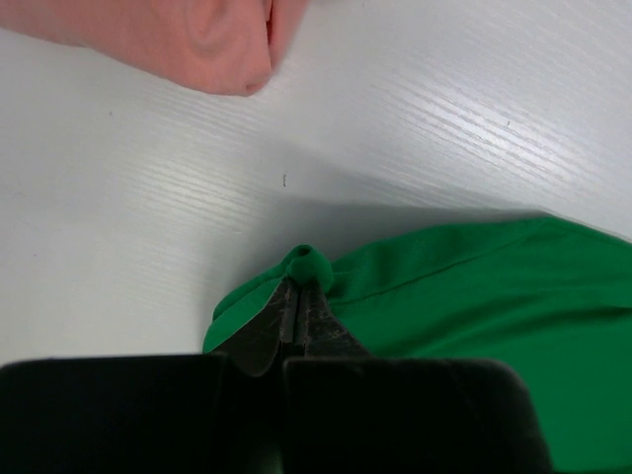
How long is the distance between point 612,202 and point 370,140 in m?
0.15

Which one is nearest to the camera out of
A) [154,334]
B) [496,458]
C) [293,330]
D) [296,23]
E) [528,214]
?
[496,458]

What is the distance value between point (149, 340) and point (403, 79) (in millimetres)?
223

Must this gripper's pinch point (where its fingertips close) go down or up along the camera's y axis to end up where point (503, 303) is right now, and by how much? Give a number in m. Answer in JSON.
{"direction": "down", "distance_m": 0.021}

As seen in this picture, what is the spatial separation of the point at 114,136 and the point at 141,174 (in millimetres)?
23

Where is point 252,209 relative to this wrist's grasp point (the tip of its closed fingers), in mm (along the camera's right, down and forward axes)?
(-31, -35, 68)

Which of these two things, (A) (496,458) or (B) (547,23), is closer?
(A) (496,458)

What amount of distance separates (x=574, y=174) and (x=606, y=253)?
5.6 centimetres

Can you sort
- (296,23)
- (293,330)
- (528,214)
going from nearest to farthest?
(293,330) → (296,23) → (528,214)

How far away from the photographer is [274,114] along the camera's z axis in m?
0.20

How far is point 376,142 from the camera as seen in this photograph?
0.20 meters

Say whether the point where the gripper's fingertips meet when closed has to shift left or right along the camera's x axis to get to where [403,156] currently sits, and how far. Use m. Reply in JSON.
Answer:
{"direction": "right", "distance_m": 0.051}

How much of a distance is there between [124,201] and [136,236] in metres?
0.02

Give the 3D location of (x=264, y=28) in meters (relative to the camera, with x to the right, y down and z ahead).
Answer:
(-0.022, -0.087, 0.156)

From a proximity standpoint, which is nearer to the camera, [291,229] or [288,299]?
[288,299]

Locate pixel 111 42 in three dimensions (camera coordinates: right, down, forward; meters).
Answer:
(-0.086, -0.083, 0.159)

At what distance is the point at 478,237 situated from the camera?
0.22 m

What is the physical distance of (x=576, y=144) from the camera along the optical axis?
20.4cm

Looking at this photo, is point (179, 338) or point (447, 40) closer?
point (447, 40)

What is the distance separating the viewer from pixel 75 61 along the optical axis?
0.18m

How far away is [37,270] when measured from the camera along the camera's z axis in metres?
0.23

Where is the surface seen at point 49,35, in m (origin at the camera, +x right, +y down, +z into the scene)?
(-0.112, -0.086, 0.159)

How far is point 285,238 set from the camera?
0.740 ft

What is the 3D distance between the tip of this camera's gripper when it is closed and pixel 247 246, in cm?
8.7

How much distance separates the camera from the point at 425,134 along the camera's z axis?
20.1 centimetres

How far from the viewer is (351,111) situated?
0.640ft

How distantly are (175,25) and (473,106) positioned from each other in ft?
0.47
